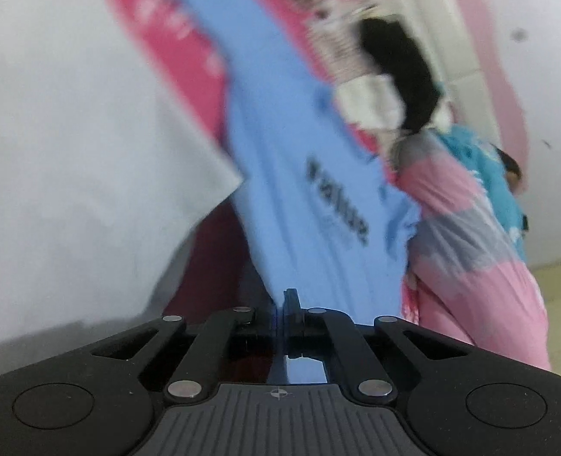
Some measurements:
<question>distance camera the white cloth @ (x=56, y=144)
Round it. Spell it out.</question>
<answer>five inches</answer>
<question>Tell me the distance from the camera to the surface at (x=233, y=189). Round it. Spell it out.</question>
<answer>ten inches</answer>
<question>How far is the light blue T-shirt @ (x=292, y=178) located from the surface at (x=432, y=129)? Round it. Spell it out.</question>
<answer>twenty-five inches</answer>
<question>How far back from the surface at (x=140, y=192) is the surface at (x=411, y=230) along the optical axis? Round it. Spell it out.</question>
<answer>eighteen inches</answer>
